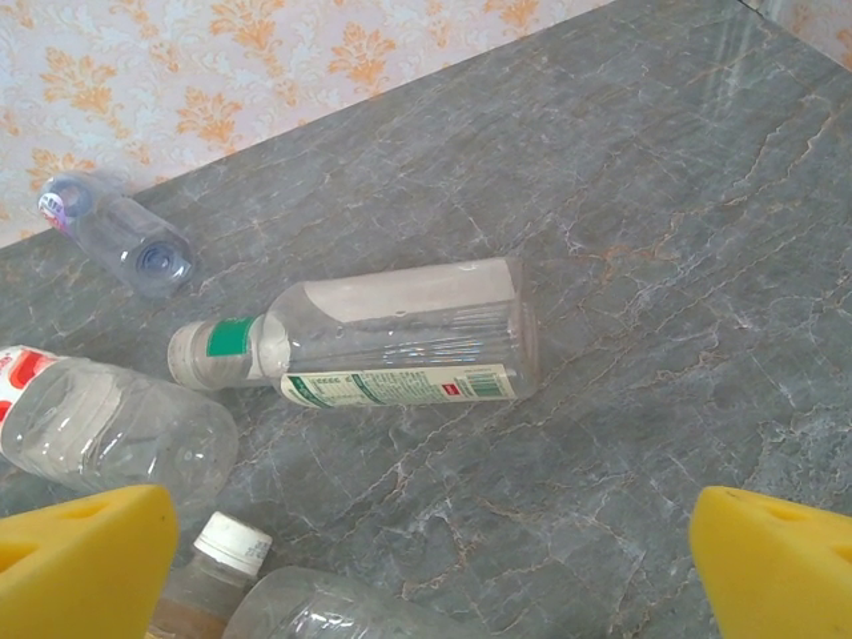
<question>From where this photo was taken, how far away is the bottle at x=430, y=333, in mm? Digits only.</question>
<answer>234</answer>
